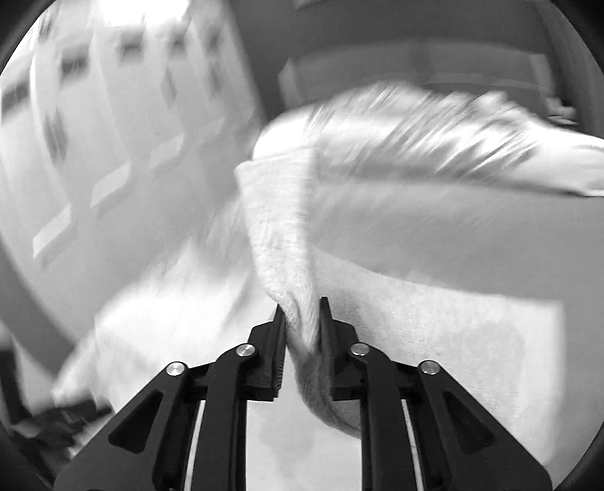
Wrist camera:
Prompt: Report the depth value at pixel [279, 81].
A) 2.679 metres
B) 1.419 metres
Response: B) 1.419 metres

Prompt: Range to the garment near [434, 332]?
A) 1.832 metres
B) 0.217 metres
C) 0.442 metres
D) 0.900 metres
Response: B) 0.217 metres

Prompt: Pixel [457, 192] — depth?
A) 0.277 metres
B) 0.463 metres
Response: B) 0.463 metres

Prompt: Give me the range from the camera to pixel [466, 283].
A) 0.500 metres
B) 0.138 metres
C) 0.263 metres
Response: C) 0.263 metres

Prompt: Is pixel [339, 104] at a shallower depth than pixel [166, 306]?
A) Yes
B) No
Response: B) No

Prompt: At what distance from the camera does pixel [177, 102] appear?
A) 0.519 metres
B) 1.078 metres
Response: B) 1.078 metres

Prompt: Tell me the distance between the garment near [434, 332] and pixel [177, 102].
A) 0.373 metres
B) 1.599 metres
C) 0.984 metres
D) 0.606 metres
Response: B) 1.599 metres

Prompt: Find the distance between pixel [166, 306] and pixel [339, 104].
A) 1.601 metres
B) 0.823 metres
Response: B) 0.823 metres

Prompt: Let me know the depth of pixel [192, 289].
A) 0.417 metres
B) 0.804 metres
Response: A) 0.417 metres

